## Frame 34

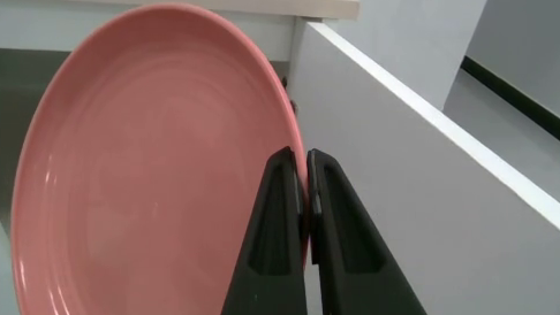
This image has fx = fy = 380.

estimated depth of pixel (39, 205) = 18.3 centimetres
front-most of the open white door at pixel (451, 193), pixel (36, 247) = pixel (36, 247)
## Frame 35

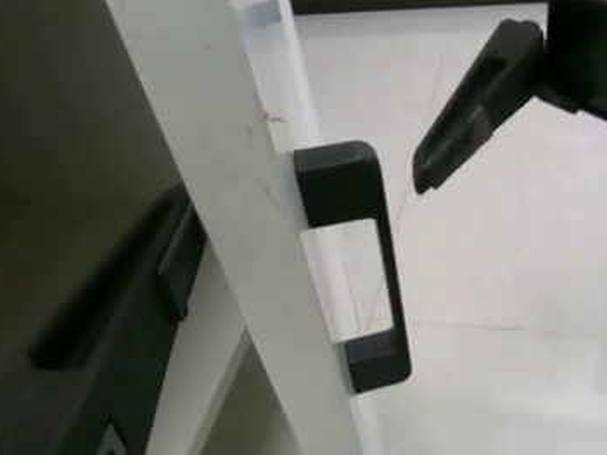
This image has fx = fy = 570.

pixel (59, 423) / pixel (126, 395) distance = 1.8 centimetres
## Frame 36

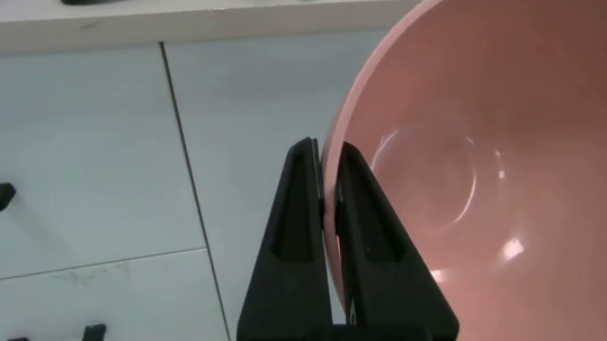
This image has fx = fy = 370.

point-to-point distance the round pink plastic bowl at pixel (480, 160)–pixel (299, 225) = 11.7 centimetres
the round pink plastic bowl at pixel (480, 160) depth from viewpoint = 16.9 centimetres
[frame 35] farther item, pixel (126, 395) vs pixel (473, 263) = pixel (473, 263)
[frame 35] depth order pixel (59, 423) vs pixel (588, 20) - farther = pixel (588, 20)
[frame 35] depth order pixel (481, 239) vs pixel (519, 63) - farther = pixel (481, 239)
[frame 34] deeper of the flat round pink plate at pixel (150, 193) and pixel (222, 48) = the flat round pink plate at pixel (150, 193)
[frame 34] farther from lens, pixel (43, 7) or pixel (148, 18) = pixel (43, 7)
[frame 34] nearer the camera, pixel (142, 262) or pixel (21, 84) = pixel (142, 262)
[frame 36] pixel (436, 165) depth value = 16.5 centimetres
